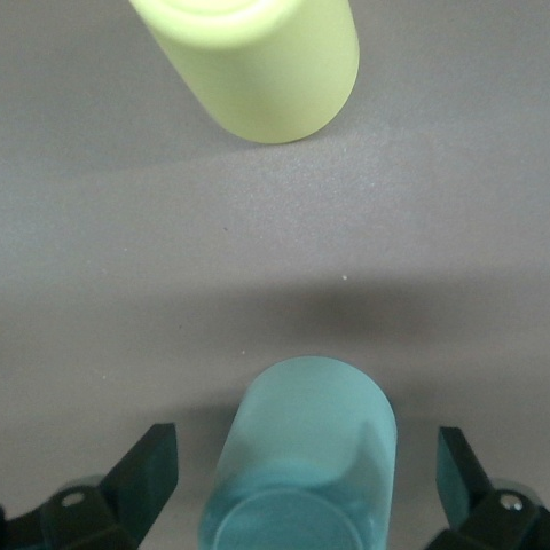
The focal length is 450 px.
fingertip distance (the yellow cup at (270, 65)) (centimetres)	12.7
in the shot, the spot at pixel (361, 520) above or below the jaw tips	below
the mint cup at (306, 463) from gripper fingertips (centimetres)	3.3
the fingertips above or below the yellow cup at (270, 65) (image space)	below
